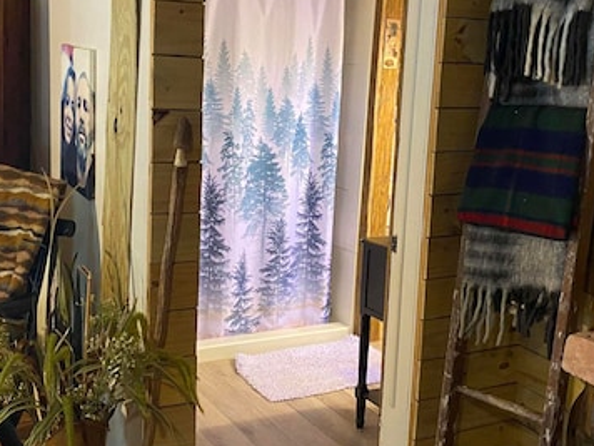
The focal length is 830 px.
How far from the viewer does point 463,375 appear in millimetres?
2723

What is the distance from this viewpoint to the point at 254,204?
411cm

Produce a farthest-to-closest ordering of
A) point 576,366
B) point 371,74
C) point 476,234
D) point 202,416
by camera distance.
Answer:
point 371,74, point 202,416, point 476,234, point 576,366

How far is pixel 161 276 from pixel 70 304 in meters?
0.36

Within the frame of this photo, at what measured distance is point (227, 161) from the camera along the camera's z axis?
3.99 metres

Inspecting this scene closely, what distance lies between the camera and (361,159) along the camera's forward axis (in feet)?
13.7

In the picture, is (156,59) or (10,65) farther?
(10,65)

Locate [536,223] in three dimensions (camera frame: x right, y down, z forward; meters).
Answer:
(0.68, 0.00, 2.37)

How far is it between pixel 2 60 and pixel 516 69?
2.35m

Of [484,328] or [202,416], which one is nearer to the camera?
[484,328]

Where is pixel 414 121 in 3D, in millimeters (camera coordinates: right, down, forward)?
(378, -327, 2667)

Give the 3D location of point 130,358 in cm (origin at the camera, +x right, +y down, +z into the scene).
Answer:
(-43, 35, 215)

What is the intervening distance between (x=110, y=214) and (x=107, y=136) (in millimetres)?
246

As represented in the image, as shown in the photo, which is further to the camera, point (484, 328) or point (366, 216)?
point (366, 216)

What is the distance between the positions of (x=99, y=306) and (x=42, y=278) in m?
0.52

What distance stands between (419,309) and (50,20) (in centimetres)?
195

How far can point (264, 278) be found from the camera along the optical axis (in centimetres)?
421

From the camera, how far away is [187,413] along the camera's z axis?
2.37 meters

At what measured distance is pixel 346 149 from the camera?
426cm

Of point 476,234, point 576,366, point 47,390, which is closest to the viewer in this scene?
point 576,366

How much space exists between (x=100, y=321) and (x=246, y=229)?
6.17ft

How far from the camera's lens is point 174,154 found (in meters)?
2.21

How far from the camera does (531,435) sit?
9.53ft
